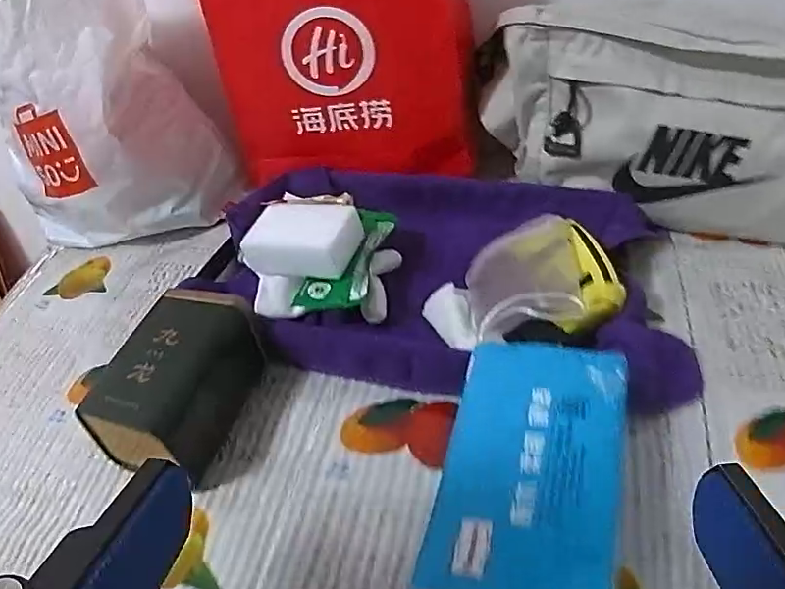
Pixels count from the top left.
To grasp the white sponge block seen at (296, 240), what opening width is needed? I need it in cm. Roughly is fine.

A gripper closing on the white sponge block seen at (296, 240) needs an opening of about 6 cm.

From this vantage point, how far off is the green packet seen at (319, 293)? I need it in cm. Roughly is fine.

Seen from the camera, the green packet seen at (319, 293) lies at a depth of 43 cm.

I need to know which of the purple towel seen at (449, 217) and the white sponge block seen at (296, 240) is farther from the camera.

Of the purple towel seen at (449, 217) and the white sponge block seen at (296, 240), the one with the larger depth is the purple towel.

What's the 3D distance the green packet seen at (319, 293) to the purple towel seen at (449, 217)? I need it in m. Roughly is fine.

A string stretched from the green packet seen at (319, 293) to the purple towel seen at (449, 217) would measure 0.16 m.

